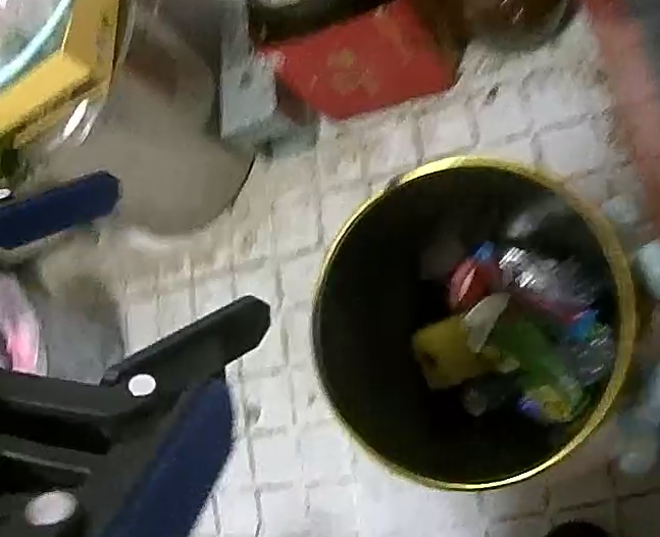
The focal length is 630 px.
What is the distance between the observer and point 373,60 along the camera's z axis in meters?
0.93

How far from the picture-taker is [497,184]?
0.48 metres

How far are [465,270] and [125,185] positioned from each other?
0.66 m

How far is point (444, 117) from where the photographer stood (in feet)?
3.40

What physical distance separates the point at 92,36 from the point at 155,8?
19.0 cm

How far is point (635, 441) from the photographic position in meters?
0.43

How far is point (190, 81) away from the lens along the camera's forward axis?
1053 mm

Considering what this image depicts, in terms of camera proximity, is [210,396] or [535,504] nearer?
[210,396]

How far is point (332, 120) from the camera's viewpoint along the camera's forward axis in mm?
1139

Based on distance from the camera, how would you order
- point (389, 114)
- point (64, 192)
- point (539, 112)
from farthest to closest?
1. point (389, 114)
2. point (539, 112)
3. point (64, 192)

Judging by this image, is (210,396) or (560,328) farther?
(560,328)

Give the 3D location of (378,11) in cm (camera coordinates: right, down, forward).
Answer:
(6.0, -35.6, 82.3)

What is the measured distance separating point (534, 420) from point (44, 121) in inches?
31.90

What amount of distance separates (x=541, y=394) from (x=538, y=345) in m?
0.05

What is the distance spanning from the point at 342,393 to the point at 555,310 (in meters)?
0.23

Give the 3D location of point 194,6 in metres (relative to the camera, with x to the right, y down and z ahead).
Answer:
(-0.278, -0.492, 1.120)

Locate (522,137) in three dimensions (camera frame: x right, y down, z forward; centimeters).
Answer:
(30.9, -21.2, 96.4)

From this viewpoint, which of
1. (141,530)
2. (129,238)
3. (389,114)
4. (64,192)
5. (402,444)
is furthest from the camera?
(129,238)

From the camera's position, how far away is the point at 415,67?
0.96 meters

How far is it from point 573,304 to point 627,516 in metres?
0.42

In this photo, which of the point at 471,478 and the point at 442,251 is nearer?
the point at 471,478

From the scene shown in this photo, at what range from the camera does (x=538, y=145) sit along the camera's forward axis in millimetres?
948

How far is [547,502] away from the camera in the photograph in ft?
2.73
